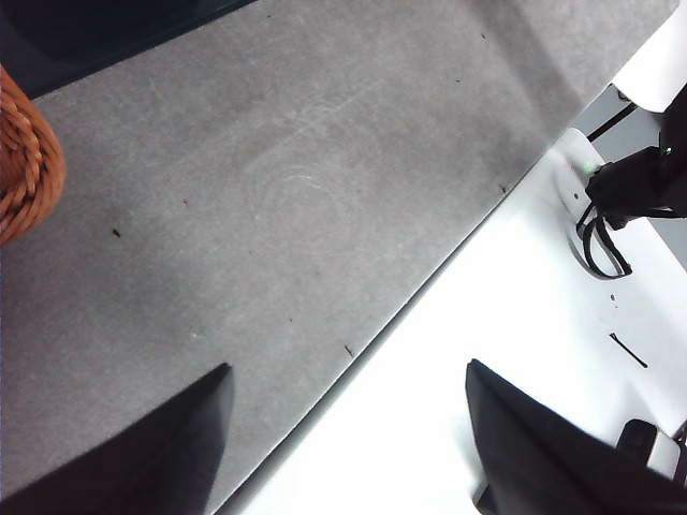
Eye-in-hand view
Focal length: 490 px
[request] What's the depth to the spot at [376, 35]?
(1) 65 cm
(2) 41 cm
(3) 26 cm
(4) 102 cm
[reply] (2)
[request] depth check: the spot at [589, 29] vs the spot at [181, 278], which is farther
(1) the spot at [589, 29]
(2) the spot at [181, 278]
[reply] (1)
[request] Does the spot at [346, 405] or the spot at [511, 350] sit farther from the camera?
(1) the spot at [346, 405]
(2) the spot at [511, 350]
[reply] (2)
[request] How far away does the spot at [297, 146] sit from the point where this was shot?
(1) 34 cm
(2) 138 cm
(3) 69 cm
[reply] (1)
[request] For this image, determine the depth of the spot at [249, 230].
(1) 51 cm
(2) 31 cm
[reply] (2)
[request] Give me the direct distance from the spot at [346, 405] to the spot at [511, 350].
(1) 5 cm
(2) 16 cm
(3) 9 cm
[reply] (2)
